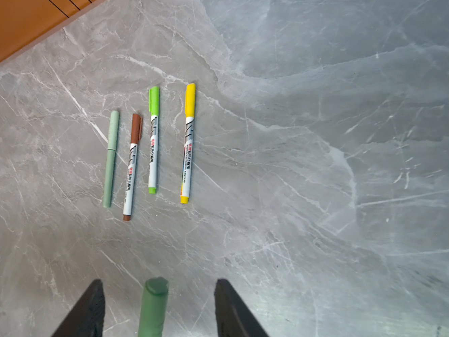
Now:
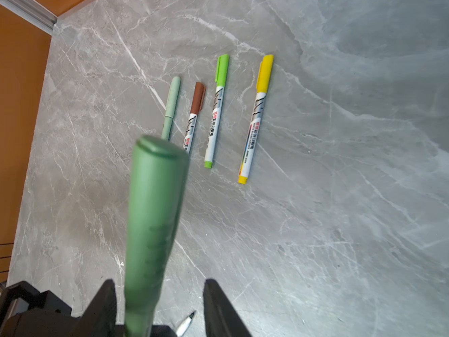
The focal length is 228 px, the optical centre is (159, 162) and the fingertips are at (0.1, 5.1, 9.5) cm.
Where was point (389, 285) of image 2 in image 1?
[319, 274]
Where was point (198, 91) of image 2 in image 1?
[135, 122]
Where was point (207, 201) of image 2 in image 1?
[156, 227]
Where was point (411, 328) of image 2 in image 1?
[344, 311]
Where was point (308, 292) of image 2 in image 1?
[257, 299]
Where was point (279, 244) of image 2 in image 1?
[225, 257]
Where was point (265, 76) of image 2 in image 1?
[191, 102]
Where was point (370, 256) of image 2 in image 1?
[299, 251]
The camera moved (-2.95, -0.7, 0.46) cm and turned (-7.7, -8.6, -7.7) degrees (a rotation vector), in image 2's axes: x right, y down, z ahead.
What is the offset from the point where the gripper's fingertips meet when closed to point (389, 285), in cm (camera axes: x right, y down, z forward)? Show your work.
In image 1: (319, 274)
Lens distortion: small
Without the rotation = (319, 274) rotated by (7.7, 8.6, 7.7) degrees = (347, 272)
Shift in x = 347 - 389 = -42 px
Pixels from centre = 347 - 159 = 188 px
Depth = (focal length * move right - pixels from centre * move ahead) / shift = (228 * (-2.95) - 188 * 0.46) / (-42) = (-672.6 - 86.48) / (-42) = -759.08 / (-42) = 18.1 cm
Right of the camera: about 18.3 cm
Down from the camera: about 9.2 cm
From the fingertips = (right, down, depth) - fingertips = (18.3, 9.2, 18.1) - (0.1, 5.1, 9.5) = (18.2, 4.1, 8.6) cm
If I closed now, would that point be between the fingertips? no
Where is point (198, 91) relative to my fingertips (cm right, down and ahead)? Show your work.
In image 1: (135, 122)
Lens distortion: small
Without the rotation = (135, 122) rotated by (7.7, 8.6, 7.7) degrees = (177, 89)
Shift in x = 177 - 198 = -21 px
Pixels from centre = 177 - 159 = 18 px
Depth = (focal length * move right - pixels from centre * move ahead) / shift = (228 * (-2.95) - 18 * 0.46) / (-21) = (-672.6 - 8.28) / (-21) = -680.88 / (-21) = 32.4 cm
Right of the camera: about 5.5 cm
Down from the camera: about -9.3 cm
From the fingertips = (right, down, depth) - fingertips = (5.5, -9.3, 32.4) - (0.1, 5.1, 9.5) = (5.4, -14.4, 22.9) cm
If I closed now, would that point be between the fingertips? no
